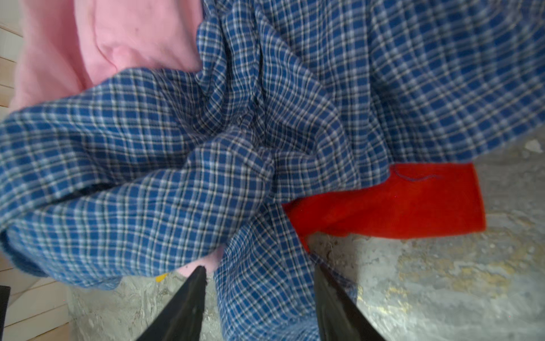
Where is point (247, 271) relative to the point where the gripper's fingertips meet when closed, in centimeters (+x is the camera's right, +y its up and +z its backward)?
(-0.8, -1.0, -2.3)

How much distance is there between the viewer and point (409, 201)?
0.367ft

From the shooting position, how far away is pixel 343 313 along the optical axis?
0.210 ft

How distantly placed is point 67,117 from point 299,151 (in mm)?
111

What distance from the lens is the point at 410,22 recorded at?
7.6cm

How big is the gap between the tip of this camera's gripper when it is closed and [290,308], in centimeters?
3.1

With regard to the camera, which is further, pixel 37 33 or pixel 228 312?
pixel 228 312

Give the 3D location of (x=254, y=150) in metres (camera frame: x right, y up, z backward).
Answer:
(-0.003, 0.007, -0.090)

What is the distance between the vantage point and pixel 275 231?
4.53 inches

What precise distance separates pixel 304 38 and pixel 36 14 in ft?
0.429

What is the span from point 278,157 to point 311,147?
2.0 centimetres

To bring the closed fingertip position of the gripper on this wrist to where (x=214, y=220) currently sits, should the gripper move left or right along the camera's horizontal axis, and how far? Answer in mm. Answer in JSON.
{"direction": "left", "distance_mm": 21}

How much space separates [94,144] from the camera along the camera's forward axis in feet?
0.310

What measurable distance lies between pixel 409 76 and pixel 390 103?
17 millimetres

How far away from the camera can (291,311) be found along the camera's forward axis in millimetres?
106

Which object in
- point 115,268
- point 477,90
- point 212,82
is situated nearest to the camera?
point 477,90

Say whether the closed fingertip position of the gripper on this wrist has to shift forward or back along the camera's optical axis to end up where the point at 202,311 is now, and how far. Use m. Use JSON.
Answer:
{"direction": "back", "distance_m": 0.022}

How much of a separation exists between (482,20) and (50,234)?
7.49 inches

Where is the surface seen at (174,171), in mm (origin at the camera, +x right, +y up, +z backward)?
(-39, -2, -85)

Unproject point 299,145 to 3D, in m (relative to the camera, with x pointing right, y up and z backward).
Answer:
(0.021, 0.011, -0.107)

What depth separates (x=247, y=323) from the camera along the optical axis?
0.116m

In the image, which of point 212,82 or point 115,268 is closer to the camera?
point 115,268

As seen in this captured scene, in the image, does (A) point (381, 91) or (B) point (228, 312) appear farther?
(B) point (228, 312)

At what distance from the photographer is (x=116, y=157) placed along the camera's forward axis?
9.6 cm

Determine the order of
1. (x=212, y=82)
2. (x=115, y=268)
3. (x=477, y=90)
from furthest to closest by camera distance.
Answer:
(x=212, y=82)
(x=115, y=268)
(x=477, y=90)

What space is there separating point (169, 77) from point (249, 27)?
5.4 cm

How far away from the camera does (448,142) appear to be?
78 millimetres
